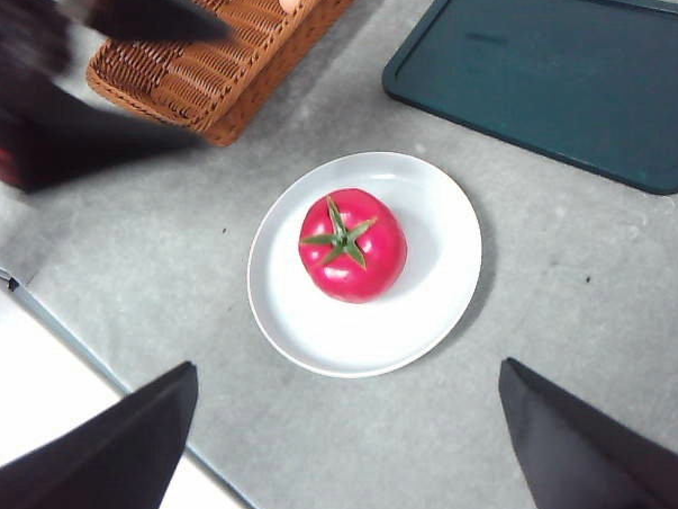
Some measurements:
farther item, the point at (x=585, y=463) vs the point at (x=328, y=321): the point at (x=328, y=321)
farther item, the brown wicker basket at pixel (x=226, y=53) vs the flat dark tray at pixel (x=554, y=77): the brown wicker basket
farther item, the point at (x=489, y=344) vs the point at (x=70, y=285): the point at (x=70, y=285)
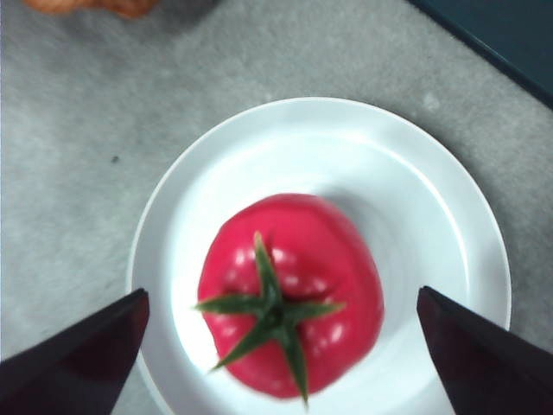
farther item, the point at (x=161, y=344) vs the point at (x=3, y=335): the point at (x=3, y=335)
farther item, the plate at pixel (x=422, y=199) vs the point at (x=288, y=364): the plate at pixel (x=422, y=199)
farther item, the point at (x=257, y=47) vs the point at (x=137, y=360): the point at (x=257, y=47)
